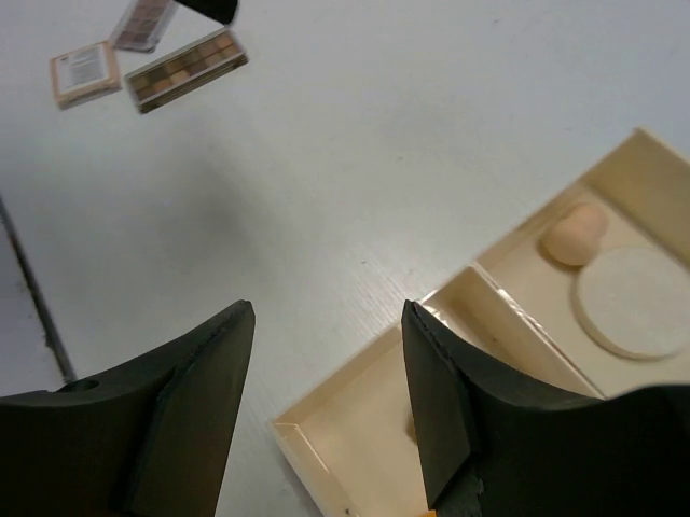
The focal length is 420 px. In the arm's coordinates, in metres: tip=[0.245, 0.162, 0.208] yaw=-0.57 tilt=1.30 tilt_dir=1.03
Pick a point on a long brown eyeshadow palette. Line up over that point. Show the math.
Long brown eyeshadow palette: pixel (154, 85)
Going straight down, the gripper lands at: (355, 385)
Gap right in the image ≈ -0.217 m
Gap up in the image ≈ 0.312 m
Image right, in the arm's axes = (cos(yaw), sin(yaw)) = (cos(-0.57), sin(-0.57)) = (0.842, -0.540)
Image up, in the arm's axes = (-sin(yaw), cos(yaw)) = (0.540, 0.842)
Move = gap right × image right + gap up × image up = -0.217 × (0.842, -0.540) + 0.312 × (0.540, 0.842) = (-0.014, 0.380) m
Target = tip + move = (0.245, 0.162) + (-0.014, 0.380) = (0.231, 0.542) m
Distance to move = √((-0.014)² + 0.380²) = 0.380 m
Lined up to begin with (within 0.02 m)? 0.380 ≥ 0.02, so no
